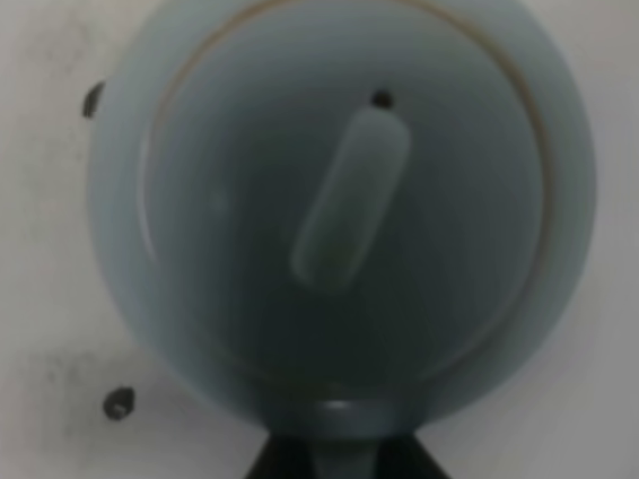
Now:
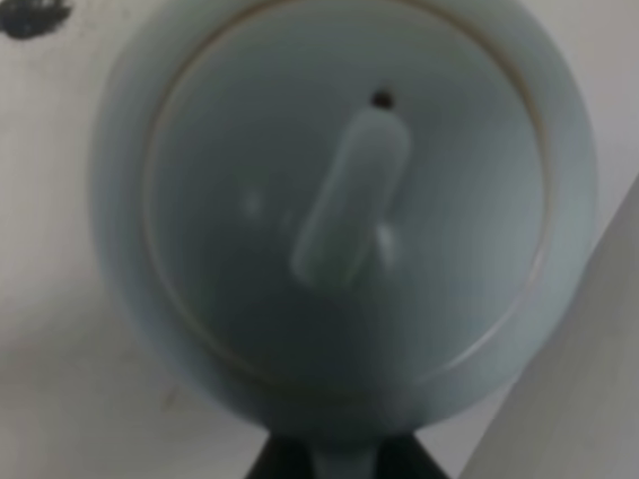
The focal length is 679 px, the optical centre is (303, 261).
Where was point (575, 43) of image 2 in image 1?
[637, 11]
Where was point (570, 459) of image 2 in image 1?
out of view
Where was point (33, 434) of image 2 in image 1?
[185, 476]
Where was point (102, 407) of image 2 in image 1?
[242, 444]
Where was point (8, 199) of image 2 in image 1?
[123, 259]
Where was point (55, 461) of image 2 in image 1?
out of view
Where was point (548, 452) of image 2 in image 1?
out of view
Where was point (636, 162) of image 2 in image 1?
out of view
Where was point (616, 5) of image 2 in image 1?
out of view
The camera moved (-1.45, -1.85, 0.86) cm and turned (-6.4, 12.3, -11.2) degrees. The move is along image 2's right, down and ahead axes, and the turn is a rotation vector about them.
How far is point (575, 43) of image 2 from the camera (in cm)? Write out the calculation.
Same point in image 1: (637, 11)
Lens distortion: small
Without the rotation = (637, 11) rotated by (6.4, -12.3, 11.2) degrees = (527, 1)
Parallax in x = 527 - 575 = -48 px
Pixels from centre = 527 - 303 = 224 px
Depth = (focal length × move right - pixels from centre × move ahead) / parallax = (679 × (-1.45) - 224 × 0.86) / (-48) = (-984.55 - 192.64) / (-48) = -1177.19 / (-48) = 24.5 cm
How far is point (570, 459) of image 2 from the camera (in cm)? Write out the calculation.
Same point in image 1: out of view, so can't triangulate
Depth ≈ 35.8 cm
